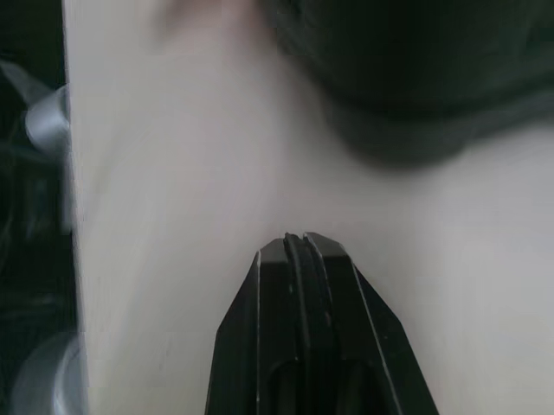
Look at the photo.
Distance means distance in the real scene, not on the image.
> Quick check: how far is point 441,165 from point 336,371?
About 6.3 centimeters.
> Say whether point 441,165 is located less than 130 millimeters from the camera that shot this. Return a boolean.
True
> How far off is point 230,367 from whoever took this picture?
About 5.9 centimeters.
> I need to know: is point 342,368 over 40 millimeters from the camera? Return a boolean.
True
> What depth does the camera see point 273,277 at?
About 7.0 centimeters.
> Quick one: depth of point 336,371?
About 5.7 centimeters.
